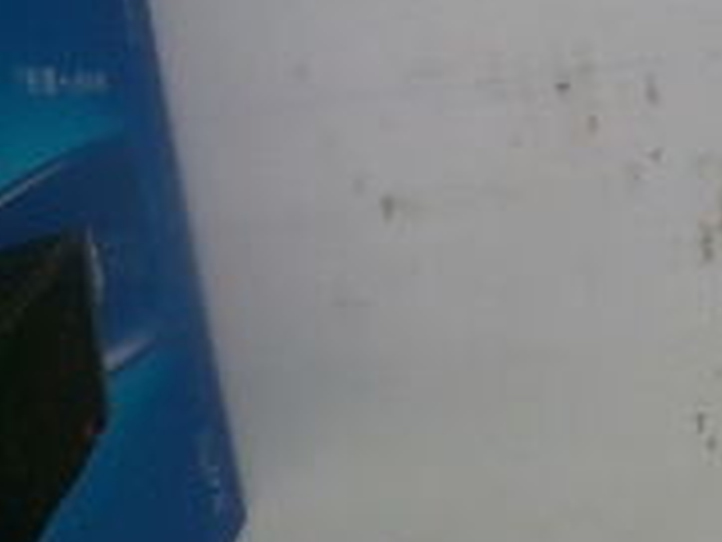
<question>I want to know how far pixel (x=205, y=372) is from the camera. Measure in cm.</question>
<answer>That's 32.6 cm.</answer>
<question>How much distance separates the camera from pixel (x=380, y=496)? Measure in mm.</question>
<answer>Roughly 347 mm.</answer>
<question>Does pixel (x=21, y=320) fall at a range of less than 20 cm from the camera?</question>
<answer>Yes.</answer>
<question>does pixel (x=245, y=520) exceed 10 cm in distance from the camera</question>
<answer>Yes.</answer>
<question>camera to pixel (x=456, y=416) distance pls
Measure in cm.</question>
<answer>The camera is 33.7 cm from pixel (x=456, y=416).</answer>
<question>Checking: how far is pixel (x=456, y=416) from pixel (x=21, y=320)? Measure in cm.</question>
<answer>About 27.1 cm apart.</answer>
